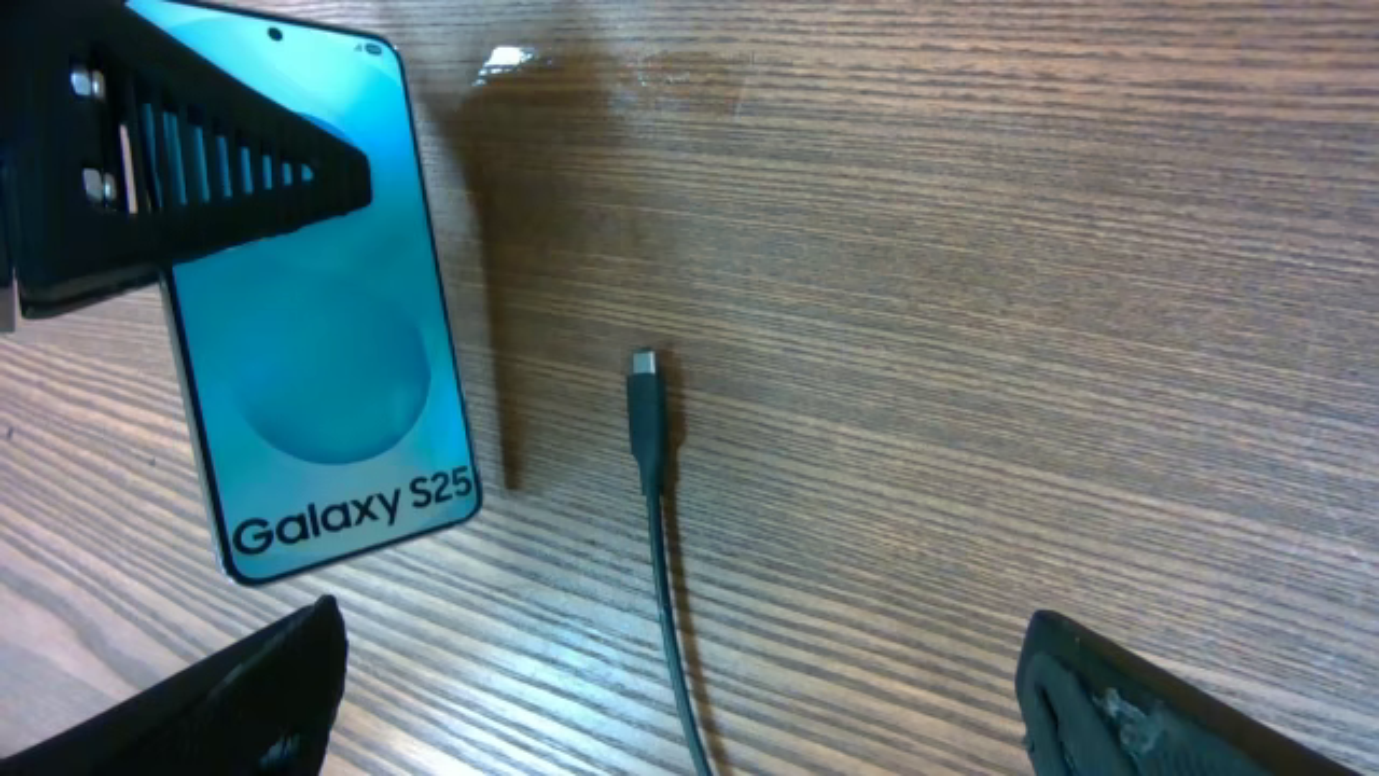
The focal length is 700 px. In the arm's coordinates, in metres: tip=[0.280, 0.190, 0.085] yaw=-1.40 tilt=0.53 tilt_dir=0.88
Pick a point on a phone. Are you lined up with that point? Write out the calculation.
Phone: pixel (309, 324)
Where the gripper would land: (815, 506)
Error right in the picture ≈ -0.122 m
Error up in the picture ≈ 0.047 m
Picture right, in the arm's axes = (cos(yaw), sin(yaw)) = (cos(-1.40), sin(-1.40)) = (0.170, -0.985)
Picture up, in the arm's axes = (-sin(yaw), cos(yaw)) = (0.985, 0.170)
Move = error right × picture right + error up × picture up = -0.122 × (0.170, -0.985) + 0.047 × (0.985, 0.170) = (0.026, 0.128) m
New position = tip + move = (0.280, 0.190) + (0.026, 0.128) = (0.306, 0.318) m
Distance to move = √(0.026² + 0.128²) = 0.131 m
Lined up (within 0.02 m)? 0.131 ≥ 0.02, so no
